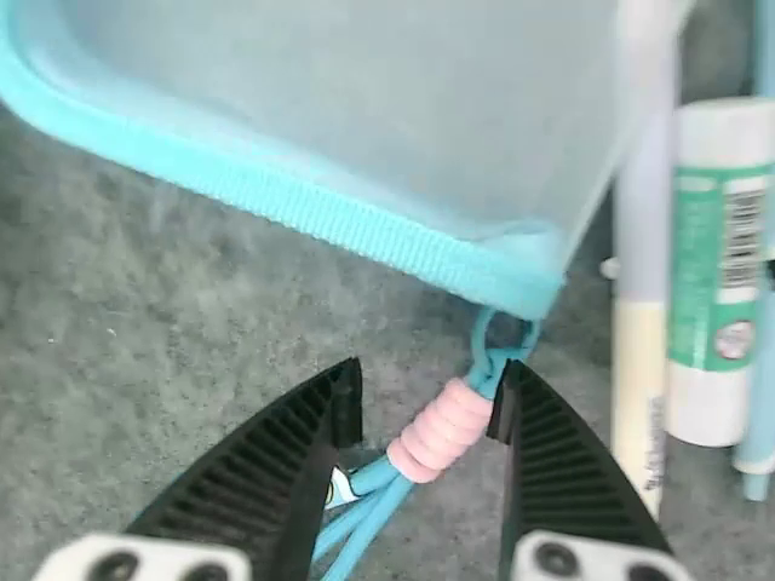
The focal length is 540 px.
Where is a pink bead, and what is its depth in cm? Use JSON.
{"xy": [438, 433], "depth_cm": 14.6}
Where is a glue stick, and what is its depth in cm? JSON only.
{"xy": [716, 265], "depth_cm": 12.1}
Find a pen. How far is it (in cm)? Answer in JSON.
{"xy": [637, 362], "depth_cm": 13.4}
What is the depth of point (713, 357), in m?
0.128
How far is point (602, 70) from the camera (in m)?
0.123
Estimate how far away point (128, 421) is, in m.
0.155
